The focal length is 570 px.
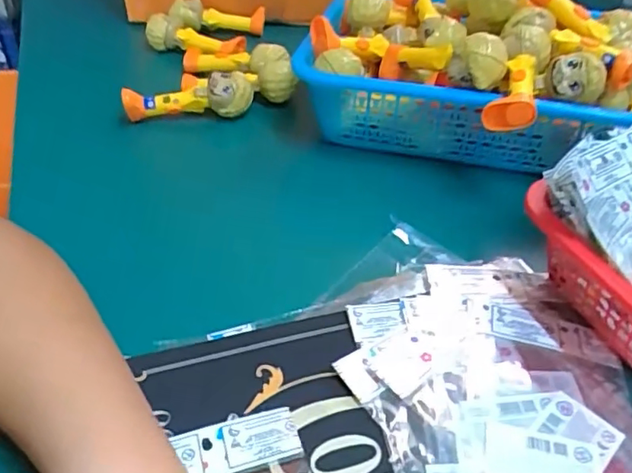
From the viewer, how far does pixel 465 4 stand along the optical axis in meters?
0.563

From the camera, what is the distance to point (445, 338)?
1.190 ft

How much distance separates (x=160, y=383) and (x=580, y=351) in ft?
0.862

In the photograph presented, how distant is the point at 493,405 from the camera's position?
327 mm

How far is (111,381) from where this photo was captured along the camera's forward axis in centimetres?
27.2

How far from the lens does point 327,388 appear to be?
1.102 feet

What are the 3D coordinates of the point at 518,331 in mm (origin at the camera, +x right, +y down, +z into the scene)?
(132, 62, 368)

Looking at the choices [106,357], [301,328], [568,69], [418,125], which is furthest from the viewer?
[418,125]

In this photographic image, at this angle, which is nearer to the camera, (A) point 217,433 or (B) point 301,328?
(A) point 217,433

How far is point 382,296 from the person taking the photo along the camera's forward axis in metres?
0.395

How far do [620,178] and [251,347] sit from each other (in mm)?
269

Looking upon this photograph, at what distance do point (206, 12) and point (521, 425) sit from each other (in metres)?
0.677

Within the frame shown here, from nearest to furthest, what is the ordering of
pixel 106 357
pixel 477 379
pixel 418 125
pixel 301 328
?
pixel 106 357 < pixel 477 379 < pixel 301 328 < pixel 418 125

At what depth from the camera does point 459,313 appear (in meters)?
0.378

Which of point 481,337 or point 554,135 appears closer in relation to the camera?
point 481,337

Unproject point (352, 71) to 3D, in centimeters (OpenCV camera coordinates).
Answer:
(3.2, -14.3, 49.0)

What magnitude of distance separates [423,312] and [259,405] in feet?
0.422

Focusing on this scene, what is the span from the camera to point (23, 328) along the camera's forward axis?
0.283 m

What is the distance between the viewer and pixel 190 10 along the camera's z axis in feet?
2.536

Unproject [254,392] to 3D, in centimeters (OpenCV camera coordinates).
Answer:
(-3.6, 9.2, 33.3)

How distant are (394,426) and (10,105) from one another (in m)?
0.794

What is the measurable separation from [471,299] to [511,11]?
297 mm
